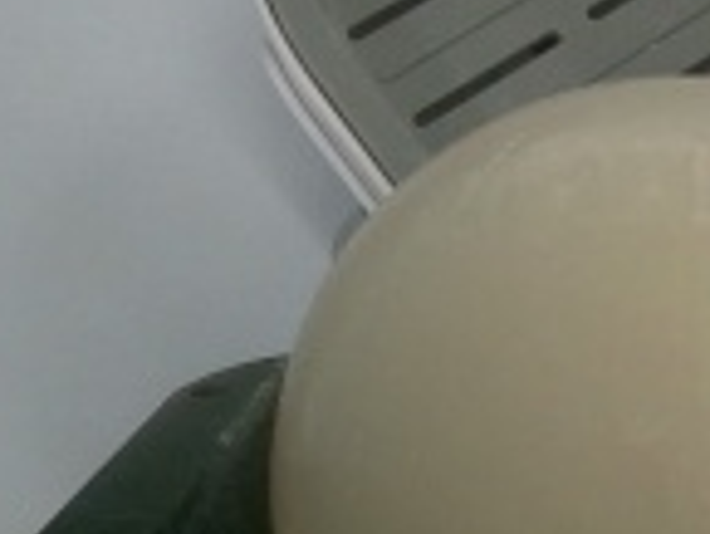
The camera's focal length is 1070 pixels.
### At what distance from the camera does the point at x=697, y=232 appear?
The distance between the lens and the point at x=697, y=232 is 68 mm.

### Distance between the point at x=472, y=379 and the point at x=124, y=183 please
Straight-line distance, the point at x=472, y=379 to the point at x=124, y=183: 153 mm.

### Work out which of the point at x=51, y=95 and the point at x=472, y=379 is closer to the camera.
In the comparison between the point at x=51, y=95 and the point at x=472, y=379, the closer to the camera is the point at x=472, y=379.

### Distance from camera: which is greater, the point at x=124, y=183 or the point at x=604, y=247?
Between the point at x=124, y=183 and the point at x=604, y=247, the more distant from the lens is the point at x=124, y=183.

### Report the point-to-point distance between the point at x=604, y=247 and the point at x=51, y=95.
A string stretched from the point at x=604, y=247 to the point at x=51, y=95 would measure 171 mm.

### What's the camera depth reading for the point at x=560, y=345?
The range from the camera to the point at x=560, y=345 is 69 mm.

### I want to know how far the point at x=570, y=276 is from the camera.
The point at x=570, y=276 is at a depth of 69 mm.

